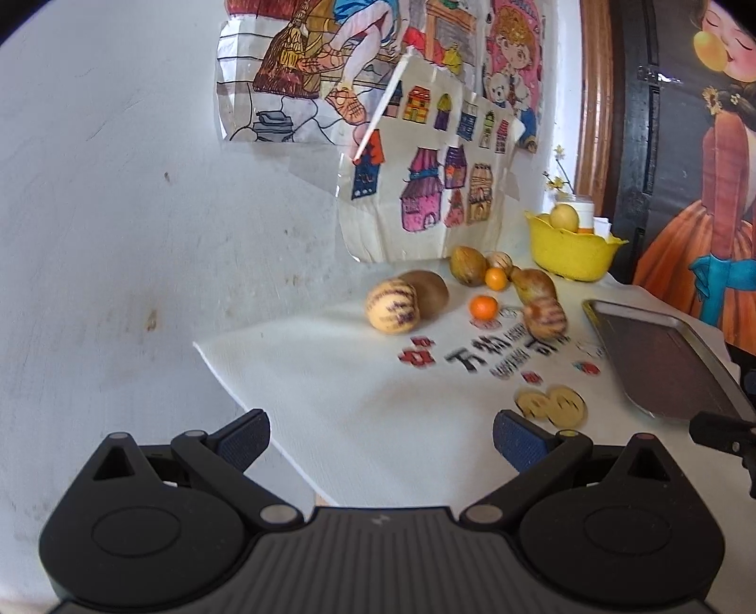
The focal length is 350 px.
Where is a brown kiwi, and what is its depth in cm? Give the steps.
Location: (428, 294)
Edge pixels: (415, 270), (440, 313)
Apparent span = sqrt((440 - 415)^2 + (313 - 270)^2) = 50 px
True span: about 5.4 cm
Distance from the camera = focal length * true span / apparent span = 350 * 5.4 / 50 = 37.8 cm
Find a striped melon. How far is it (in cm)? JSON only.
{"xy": [391, 307], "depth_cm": 31.5}
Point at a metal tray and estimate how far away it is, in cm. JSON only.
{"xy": [662, 359], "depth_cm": 33.3}
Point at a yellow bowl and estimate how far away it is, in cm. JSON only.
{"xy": [570, 253], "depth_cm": 55.3}
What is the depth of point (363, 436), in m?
0.213
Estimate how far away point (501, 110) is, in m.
0.471
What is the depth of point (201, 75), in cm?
19.9
